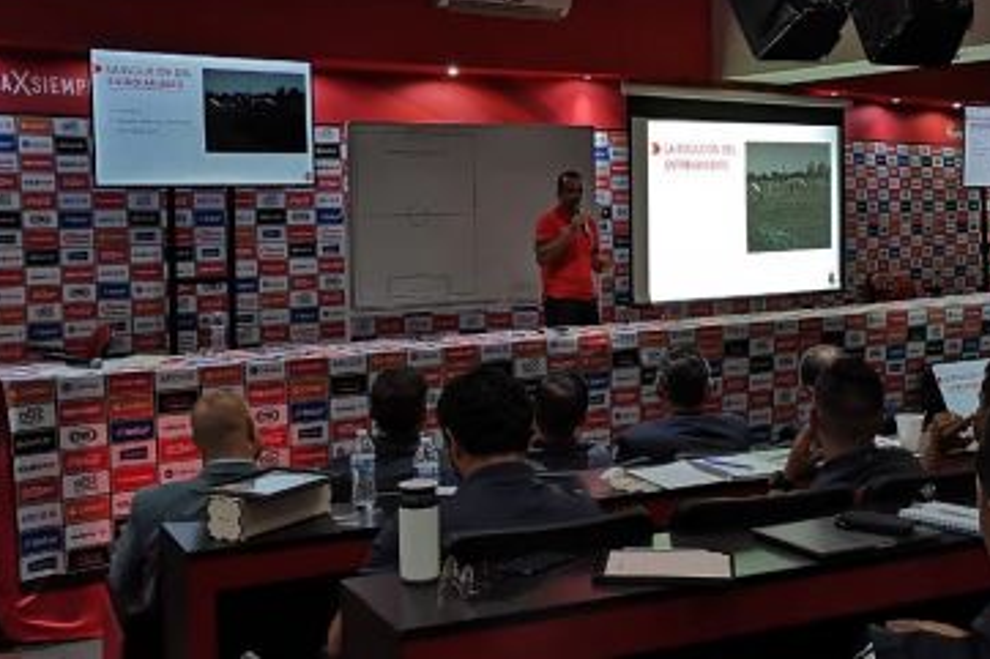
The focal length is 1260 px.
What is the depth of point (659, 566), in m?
2.240
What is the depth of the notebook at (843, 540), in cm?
243.0
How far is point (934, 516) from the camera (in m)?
2.588
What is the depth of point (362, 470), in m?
3.342
